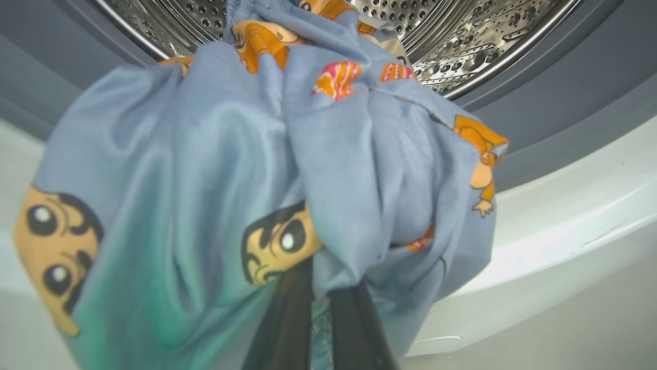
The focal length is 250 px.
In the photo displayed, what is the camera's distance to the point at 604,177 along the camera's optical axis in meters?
0.128

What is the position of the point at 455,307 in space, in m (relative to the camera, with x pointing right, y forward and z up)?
(0.101, 0.194, -0.101)

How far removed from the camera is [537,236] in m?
0.153

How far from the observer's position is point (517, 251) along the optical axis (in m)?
0.158

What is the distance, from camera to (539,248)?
0.510ft

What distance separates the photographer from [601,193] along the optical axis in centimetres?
13.6

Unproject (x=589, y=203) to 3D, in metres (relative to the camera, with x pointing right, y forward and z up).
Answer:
(0.155, 0.140, -0.014)

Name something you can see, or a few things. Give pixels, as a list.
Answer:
- drum [461, 35]
- gasket [564, 97]

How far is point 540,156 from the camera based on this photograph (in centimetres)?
11.0

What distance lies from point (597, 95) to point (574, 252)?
4.12 inches

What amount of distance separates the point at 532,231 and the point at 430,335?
6.76 inches

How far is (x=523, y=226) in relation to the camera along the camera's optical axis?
5.83 inches

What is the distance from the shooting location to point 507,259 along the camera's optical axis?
0.161 metres
